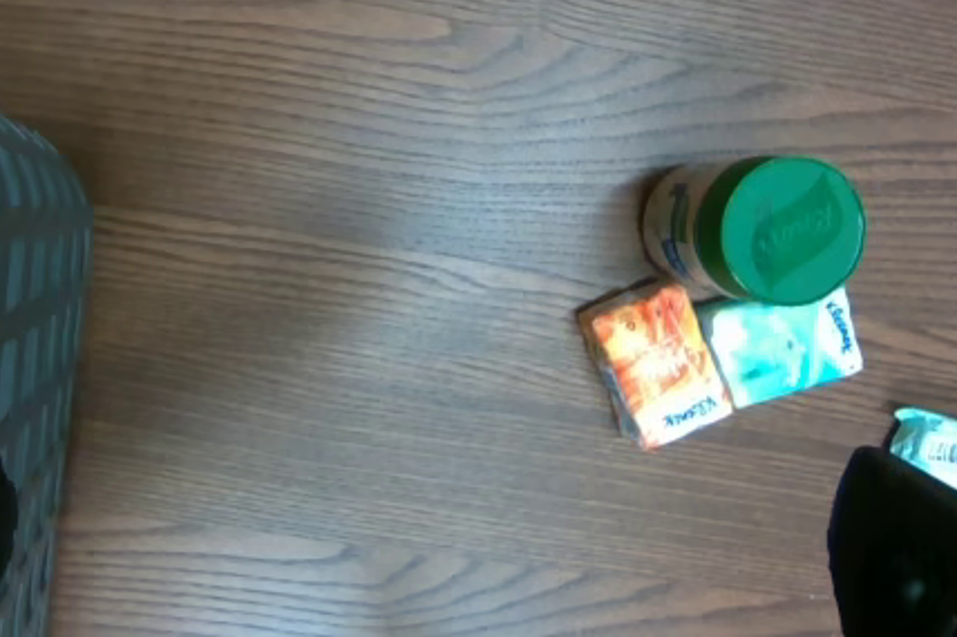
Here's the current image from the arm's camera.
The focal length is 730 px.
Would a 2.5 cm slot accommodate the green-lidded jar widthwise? No
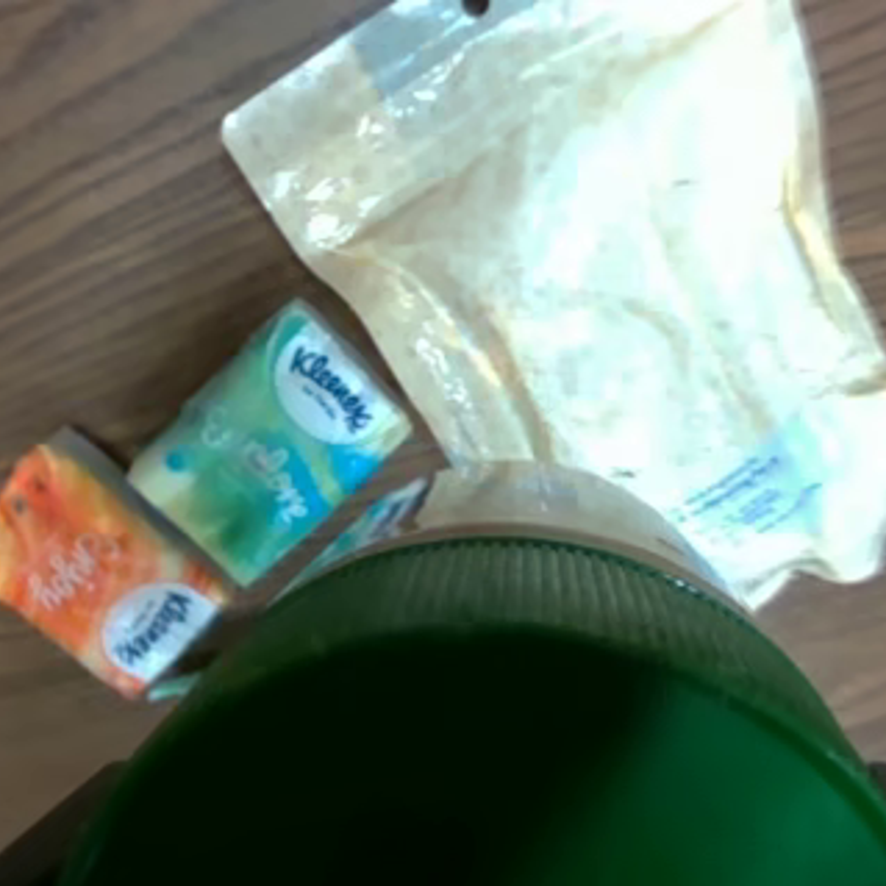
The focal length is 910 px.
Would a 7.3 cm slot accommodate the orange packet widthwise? Yes
